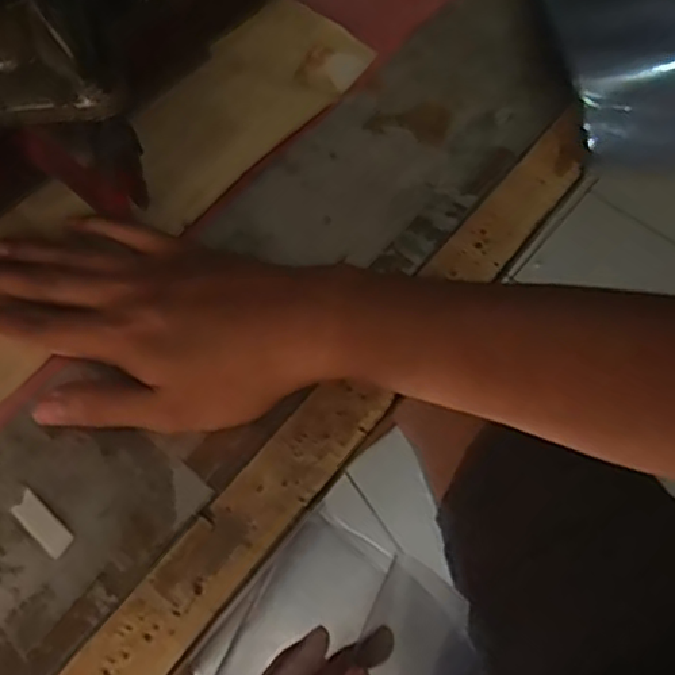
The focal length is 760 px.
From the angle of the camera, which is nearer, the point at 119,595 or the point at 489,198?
the point at 119,595

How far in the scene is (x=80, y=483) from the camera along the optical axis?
1.153ft

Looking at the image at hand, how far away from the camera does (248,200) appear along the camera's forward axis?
0.437 m

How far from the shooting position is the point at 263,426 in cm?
37.8

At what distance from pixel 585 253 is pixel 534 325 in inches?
53.54

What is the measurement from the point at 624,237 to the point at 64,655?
153.1 cm

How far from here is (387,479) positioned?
1068 mm

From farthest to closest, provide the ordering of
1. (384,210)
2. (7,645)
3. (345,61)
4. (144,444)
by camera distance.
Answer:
(345,61) > (384,210) > (144,444) > (7,645)

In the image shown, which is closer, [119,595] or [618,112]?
[119,595]

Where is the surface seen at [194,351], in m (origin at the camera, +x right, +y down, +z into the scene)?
(-0.066, 0.005, 0.340)

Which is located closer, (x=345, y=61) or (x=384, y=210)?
(x=384, y=210)

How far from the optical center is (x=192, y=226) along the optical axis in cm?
41.9

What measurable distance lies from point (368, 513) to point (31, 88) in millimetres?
849

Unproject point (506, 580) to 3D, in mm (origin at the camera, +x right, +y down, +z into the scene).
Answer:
(118, 173, 587)

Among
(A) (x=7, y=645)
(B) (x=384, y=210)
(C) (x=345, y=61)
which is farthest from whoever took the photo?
(C) (x=345, y=61)

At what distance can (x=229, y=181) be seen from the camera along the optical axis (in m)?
0.439

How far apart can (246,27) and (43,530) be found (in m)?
0.349

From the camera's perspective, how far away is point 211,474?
36.5 centimetres

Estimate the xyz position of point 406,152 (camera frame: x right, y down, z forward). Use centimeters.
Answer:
(4.1, -11.7, 47.1)

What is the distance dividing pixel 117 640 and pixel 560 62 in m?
0.434

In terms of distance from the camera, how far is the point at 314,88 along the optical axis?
0.483 m

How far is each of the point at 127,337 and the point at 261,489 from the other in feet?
0.317

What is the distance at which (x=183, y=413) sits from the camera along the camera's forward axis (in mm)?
344
